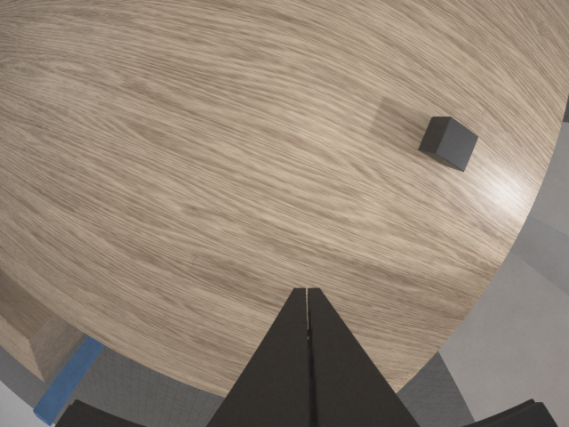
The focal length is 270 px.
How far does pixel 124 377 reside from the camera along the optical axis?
1.223m

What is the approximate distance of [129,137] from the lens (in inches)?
8.00

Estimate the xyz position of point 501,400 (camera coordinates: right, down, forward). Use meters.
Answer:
(0.476, 0.410, 0.346)

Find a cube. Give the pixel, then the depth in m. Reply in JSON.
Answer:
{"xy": [448, 142], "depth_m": 0.169}

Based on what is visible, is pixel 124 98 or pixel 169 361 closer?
pixel 124 98

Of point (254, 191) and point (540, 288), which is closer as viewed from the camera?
point (254, 191)

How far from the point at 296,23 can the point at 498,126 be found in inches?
8.10

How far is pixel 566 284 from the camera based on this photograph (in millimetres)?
250

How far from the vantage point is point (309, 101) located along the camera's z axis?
0.193 metres

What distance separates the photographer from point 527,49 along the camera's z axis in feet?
0.524

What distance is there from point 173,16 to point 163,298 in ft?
0.888

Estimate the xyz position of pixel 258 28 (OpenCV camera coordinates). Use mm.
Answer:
(-20, -144, 175)

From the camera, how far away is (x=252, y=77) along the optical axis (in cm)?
18.8

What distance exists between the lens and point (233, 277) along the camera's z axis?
24.2 cm

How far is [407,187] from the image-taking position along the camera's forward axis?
0.696 feet

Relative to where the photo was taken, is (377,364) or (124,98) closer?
(124,98)

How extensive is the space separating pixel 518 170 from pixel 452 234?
4.14 inches

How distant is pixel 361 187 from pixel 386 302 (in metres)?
0.124
